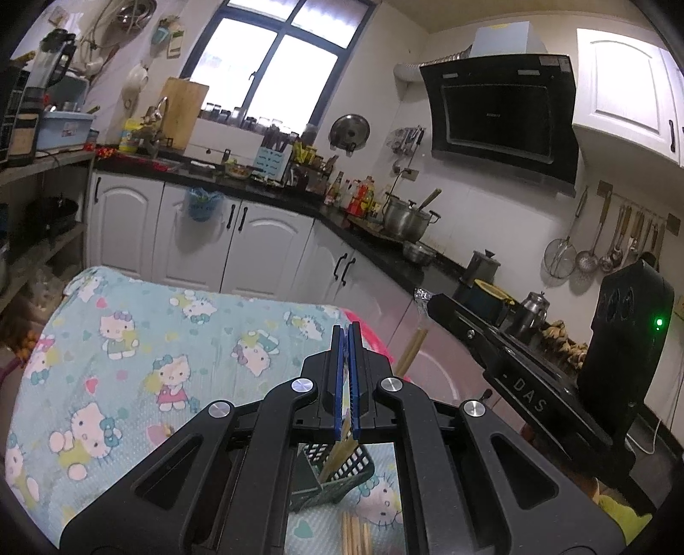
[request] Find the distance between the surface at x=369, y=103 and the camera. I need it in mm.
[reply] Approximately 1718 mm.
[request] Determine whether the surface at x=508, y=222 or the surface at x=269, y=207 is closer to the camera.
[reply] The surface at x=508, y=222 is the nearer one.
[request] Tell me the depth offset from the surface at x=449, y=337 to the surface at x=554, y=244. I need it in mm.
[reply] 174 mm behind.
[request] Depth of the surface at x=279, y=438 from the viewer (mm)?
[reply] Close to 55 mm.
